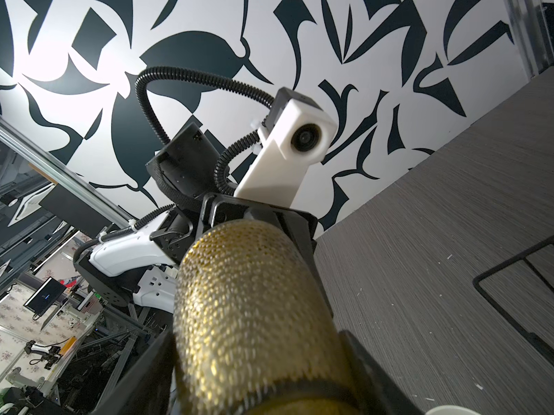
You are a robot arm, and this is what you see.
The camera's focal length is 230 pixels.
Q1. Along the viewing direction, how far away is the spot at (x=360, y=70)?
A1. 22.3 in.

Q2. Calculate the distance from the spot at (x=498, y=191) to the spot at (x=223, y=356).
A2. 21.4 in.

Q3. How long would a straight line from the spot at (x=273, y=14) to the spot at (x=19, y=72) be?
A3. 23.9 in.

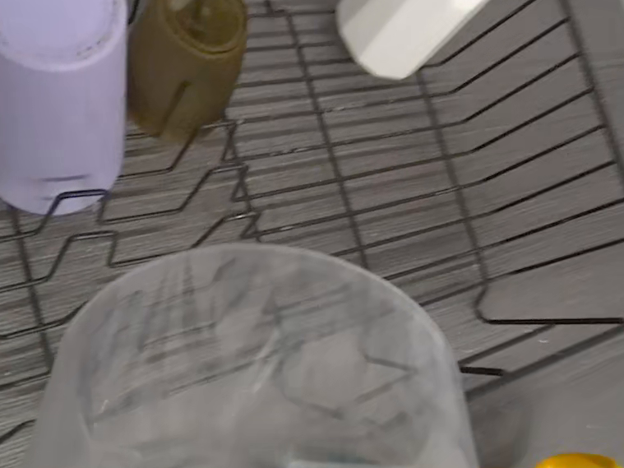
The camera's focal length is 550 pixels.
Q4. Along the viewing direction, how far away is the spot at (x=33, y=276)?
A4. 12.6 in.

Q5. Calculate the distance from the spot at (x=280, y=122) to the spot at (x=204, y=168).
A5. 3.0 in.

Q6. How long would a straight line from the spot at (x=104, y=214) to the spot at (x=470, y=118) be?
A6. 13.3 in.

